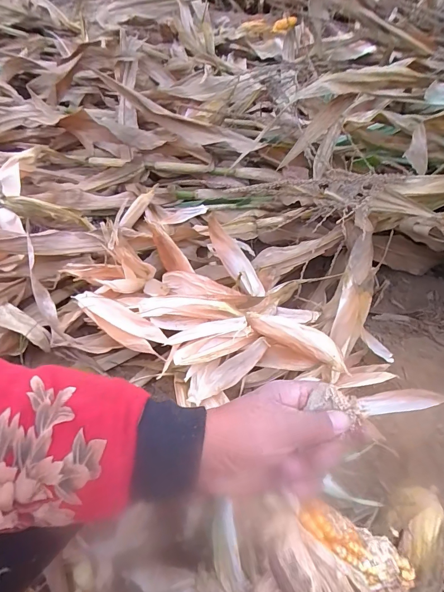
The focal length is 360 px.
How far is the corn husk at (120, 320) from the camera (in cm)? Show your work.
Edges: (77, 303), (160, 357)
Actual size: about 18.2 cm
Size in pixels = sqrt((160 - 77)^2 + (357 - 303)^2) = 99 px
Depth = focal length * actual size / size in pixels = 360 * 18.2 / 99 = 66.2 cm
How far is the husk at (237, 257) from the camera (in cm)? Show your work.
Edges: (208, 216), (263, 297)
Actual size: about 19.4 cm
Size in pixels = sqrt((263 - 208)^2 + (297 - 216)^2) = 98 px
Depth = focal length * actual size / size in pixels = 360 * 19.4 / 98 = 71.3 cm
